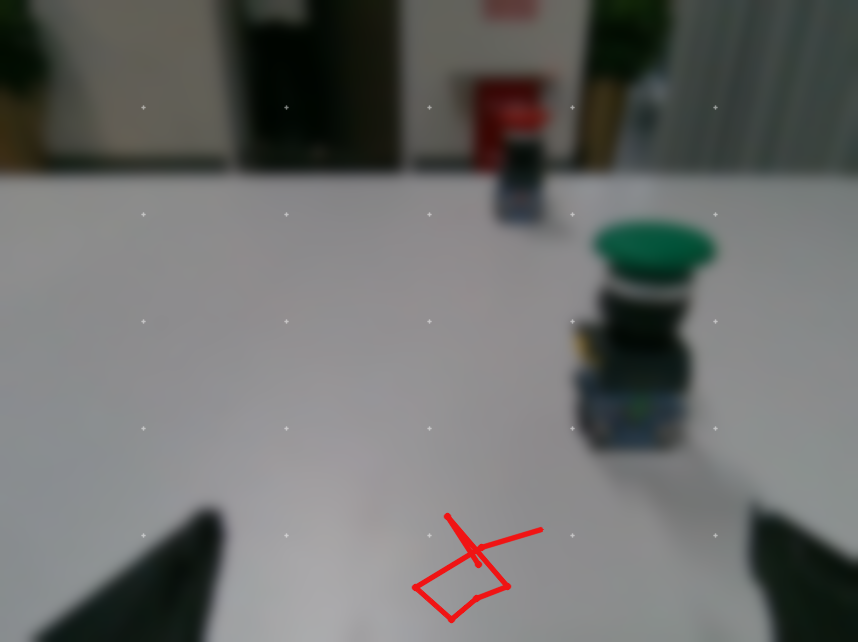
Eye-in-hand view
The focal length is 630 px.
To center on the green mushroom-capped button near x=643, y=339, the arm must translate right.
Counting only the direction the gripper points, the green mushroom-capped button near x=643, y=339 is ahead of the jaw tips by 123 millimetres.
